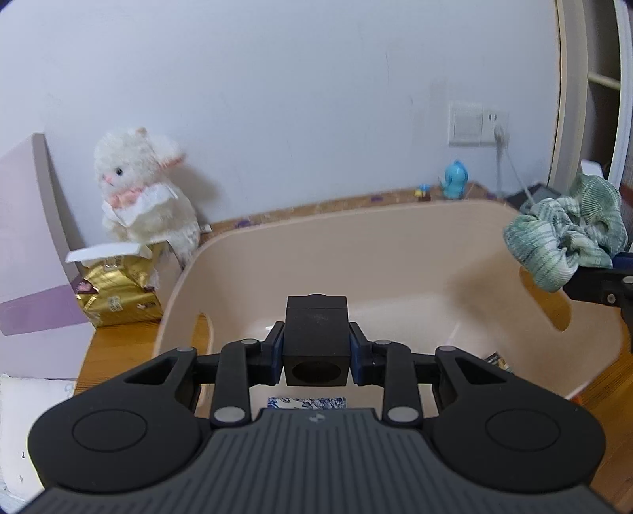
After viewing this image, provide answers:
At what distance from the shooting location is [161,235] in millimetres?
378

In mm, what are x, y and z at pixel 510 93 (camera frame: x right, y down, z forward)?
(429, -366, 478)

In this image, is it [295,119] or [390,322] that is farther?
[295,119]

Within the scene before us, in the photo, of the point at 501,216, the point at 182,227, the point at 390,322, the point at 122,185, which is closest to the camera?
the point at 501,216

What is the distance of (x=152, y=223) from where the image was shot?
0.363 meters

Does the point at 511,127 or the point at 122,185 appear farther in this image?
the point at 511,127

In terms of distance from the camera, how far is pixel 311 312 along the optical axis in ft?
0.461

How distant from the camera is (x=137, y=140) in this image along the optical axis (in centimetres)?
33.7

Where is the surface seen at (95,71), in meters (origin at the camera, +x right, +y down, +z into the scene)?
(-0.367, -0.308, 0.310)

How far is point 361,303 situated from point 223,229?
30.3cm

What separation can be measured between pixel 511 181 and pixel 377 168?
384 mm

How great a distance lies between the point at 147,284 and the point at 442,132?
0.568 metres

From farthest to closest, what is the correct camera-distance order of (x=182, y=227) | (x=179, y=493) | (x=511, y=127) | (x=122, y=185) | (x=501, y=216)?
(x=511, y=127) → (x=182, y=227) → (x=122, y=185) → (x=501, y=216) → (x=179, y=493)

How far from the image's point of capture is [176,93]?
381mm

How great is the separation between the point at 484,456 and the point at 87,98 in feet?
1.964

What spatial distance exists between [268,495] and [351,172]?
533 mm

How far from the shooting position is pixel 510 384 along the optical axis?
2.47 inches

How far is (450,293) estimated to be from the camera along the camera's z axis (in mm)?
304

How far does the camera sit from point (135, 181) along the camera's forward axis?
0.346 meters

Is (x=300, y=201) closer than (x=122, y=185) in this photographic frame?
No

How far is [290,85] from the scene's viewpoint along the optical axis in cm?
41.9

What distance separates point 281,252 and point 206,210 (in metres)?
0.311

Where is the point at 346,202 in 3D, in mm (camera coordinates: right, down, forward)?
(54, -100, 536)
